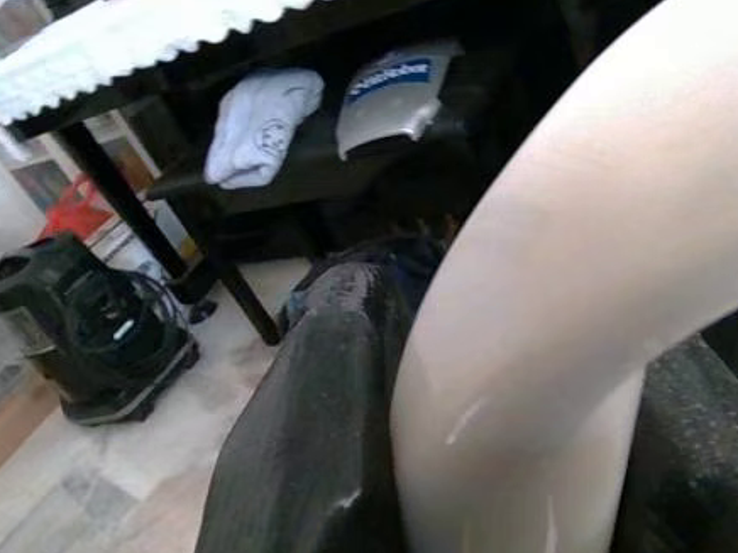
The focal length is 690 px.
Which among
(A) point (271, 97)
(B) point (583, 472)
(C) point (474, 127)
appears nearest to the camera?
(B) point (583, 472)

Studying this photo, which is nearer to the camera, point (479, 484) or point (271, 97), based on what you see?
point (479, 484)

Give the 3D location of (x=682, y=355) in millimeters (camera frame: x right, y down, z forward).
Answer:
(30, 8, 64)

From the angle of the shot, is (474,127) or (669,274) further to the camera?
(474,127)

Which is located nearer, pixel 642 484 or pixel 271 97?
pixel 642 484

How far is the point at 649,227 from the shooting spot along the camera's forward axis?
5.9 centimetres

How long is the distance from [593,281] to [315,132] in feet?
3.554

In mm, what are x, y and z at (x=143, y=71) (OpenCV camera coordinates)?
(-391, -357, 1202)

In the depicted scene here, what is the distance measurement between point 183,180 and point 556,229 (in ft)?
4.078

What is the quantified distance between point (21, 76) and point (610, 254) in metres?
1.502

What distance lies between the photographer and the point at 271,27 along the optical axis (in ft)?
3.432

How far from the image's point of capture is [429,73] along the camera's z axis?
3.299 feet

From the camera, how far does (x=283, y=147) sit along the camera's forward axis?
43.65 inches

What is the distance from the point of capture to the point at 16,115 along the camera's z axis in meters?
1.409

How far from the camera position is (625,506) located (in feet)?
0.196

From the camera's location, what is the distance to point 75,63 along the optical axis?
4.134 ft

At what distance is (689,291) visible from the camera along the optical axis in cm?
5.9

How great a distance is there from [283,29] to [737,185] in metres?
1.060

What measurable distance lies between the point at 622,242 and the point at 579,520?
2.5cm

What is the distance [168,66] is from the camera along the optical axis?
1.174 metres

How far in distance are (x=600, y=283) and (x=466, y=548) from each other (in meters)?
0.027

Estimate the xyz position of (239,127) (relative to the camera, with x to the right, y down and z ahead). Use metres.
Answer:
(-0.212, -0.247, 1.137)

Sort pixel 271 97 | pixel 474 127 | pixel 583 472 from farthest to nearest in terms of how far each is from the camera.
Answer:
pixel 271 97 → pixel 474 127 → pixel 583 472
